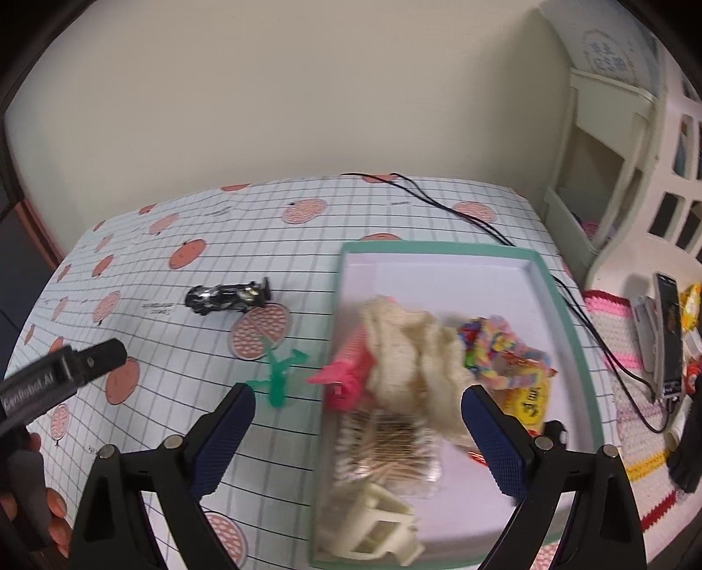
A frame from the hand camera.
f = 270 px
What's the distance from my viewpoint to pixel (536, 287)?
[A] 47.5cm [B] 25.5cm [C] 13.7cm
B
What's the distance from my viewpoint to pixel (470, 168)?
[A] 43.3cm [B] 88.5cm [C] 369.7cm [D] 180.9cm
A
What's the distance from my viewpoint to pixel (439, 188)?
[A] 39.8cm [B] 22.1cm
A
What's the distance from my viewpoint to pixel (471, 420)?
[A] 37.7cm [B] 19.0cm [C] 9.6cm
C
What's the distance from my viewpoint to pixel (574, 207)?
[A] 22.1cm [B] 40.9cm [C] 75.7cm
B
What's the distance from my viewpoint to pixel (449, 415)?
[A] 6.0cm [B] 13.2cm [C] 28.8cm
B
